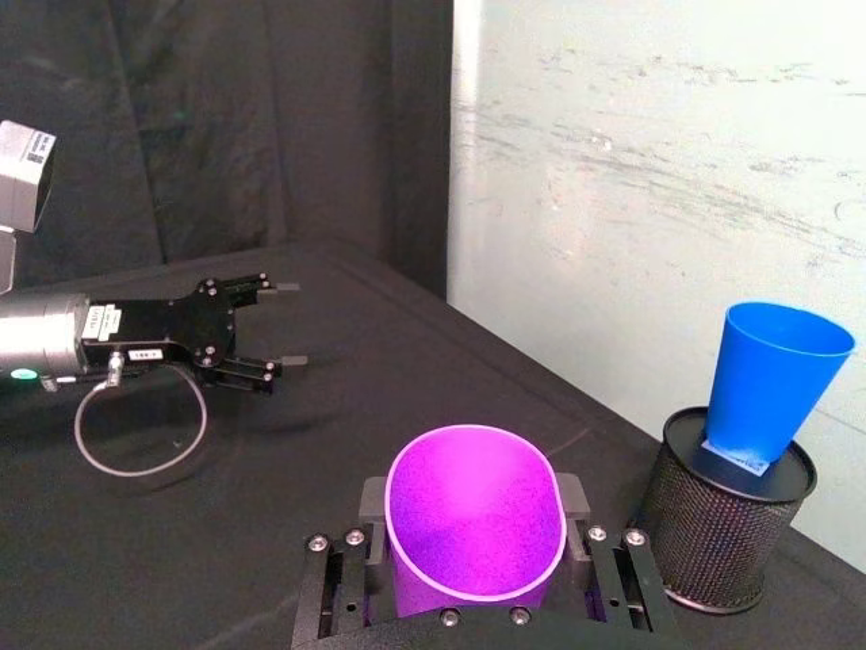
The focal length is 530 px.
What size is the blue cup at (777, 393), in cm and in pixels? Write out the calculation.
Actual size ≈ 9.3 cm
Opposite edges: (764, 462), (794, 308)
Apparent size = sqrt((794 - 764)^2 + (462 - 308)^2) = 157 px
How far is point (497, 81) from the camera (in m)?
0.916
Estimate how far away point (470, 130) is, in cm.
100.7
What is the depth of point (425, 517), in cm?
17.1
